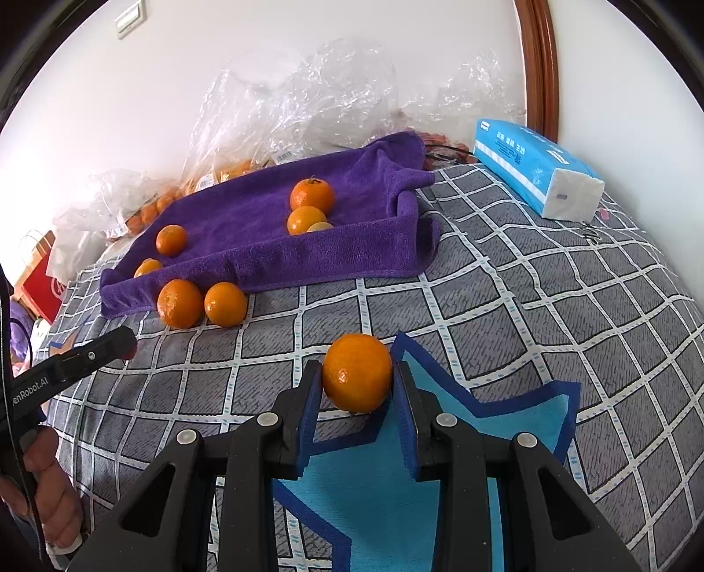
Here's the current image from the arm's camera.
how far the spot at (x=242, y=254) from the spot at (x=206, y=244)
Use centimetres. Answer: 13
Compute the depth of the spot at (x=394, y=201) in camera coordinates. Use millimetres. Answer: 207
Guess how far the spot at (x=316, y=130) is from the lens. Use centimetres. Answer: 32
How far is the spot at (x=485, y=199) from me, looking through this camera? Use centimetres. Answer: 23
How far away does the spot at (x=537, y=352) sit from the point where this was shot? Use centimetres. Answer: 11
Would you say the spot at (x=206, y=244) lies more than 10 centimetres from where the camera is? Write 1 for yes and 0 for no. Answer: 1
